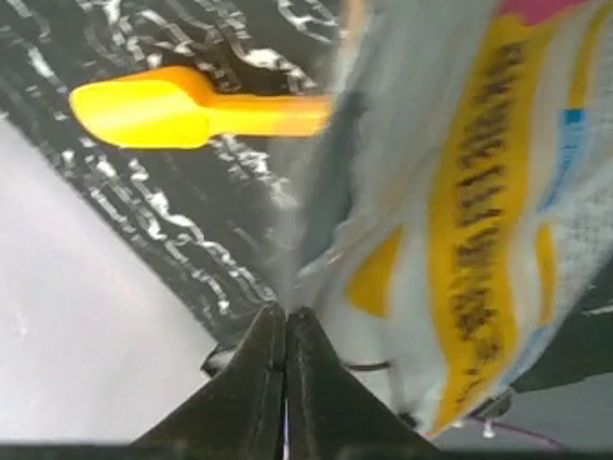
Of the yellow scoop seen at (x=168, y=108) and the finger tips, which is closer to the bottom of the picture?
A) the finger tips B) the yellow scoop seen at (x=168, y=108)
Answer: A) the finger tips
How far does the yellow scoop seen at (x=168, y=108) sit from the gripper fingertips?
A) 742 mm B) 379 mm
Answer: B) 379 mm
